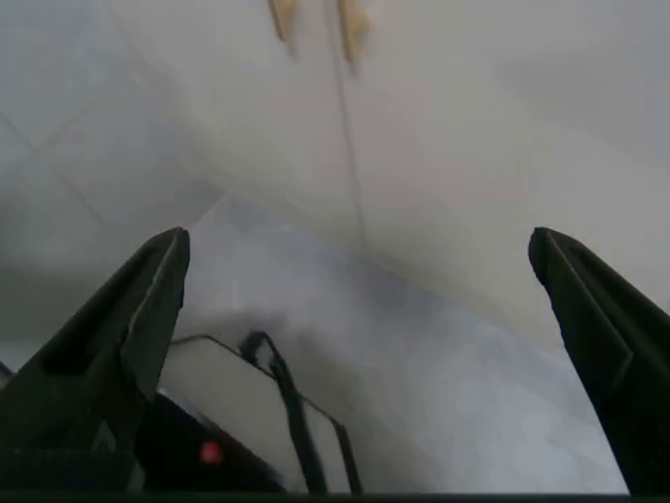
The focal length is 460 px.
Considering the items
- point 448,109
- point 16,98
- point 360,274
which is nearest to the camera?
point 448,109

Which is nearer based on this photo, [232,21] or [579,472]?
[232,21]

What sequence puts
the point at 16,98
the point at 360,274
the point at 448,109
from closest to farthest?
the point at 448,109
the point at 16,98
the point at 360,274

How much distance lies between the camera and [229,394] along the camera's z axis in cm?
77.9

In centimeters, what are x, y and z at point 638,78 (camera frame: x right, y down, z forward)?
(19.6, -11.1, 29.3)

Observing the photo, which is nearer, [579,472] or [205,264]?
[579,472]

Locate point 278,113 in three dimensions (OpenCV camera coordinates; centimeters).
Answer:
(-7.0, -17.3, 57.1)

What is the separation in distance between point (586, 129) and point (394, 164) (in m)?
0.212

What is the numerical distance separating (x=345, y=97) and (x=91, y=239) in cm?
60.1

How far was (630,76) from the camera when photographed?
0.294m

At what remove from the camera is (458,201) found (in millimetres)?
499

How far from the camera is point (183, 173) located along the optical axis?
93.6cm

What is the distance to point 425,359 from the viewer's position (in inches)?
31.83

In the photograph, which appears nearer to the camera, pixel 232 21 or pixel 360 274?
pixel 232 21

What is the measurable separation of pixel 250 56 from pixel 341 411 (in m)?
0.595

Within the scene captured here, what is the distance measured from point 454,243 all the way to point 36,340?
30.21 inches

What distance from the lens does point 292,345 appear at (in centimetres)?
88.2

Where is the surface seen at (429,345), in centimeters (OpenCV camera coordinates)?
(16.9, 16.9, 81.6)

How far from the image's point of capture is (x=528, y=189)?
1.393ft

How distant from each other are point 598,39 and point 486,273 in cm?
33.6

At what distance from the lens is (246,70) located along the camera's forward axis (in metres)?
0.537

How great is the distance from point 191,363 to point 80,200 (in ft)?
1.114

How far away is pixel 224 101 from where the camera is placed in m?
0.623
